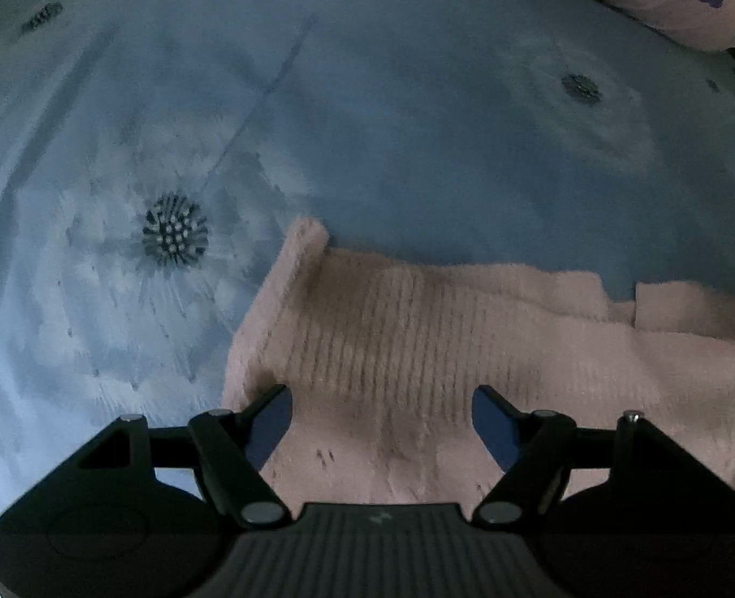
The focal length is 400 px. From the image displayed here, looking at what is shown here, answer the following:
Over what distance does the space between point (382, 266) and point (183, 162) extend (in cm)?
14.4

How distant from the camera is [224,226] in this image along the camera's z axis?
22.6cm

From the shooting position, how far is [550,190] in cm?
26.6

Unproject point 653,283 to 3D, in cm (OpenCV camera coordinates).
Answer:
(22.1, -1.4, 26.1)

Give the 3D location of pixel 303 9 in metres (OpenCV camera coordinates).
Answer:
(-0.057, -0.245, 0.282)

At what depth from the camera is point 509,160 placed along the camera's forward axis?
0.875 feet

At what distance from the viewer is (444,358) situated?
206 mm

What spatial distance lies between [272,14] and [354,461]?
337mm

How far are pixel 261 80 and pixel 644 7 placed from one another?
516 millimetres

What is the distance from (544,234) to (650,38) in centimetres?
42.9

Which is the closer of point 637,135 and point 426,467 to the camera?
point 426,467

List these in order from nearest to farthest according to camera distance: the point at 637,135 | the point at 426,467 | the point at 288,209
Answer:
1. the point at 426,467
2. the point at 288,209
3. the point at 637,135

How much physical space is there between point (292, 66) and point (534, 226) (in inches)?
8.16

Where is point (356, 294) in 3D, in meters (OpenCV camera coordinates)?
(-0.006, -0.002, 0.212)

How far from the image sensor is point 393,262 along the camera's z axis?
0.228 m

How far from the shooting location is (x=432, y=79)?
277 millimetres

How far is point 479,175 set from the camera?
259 mm

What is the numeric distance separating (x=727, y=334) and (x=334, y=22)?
0.424 m

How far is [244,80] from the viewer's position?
0.254m

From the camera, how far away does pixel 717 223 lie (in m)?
0.293

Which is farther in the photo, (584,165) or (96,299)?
(584,165)

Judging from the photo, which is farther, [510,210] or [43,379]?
[510,210]

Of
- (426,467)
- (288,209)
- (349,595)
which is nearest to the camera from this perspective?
(349,595)
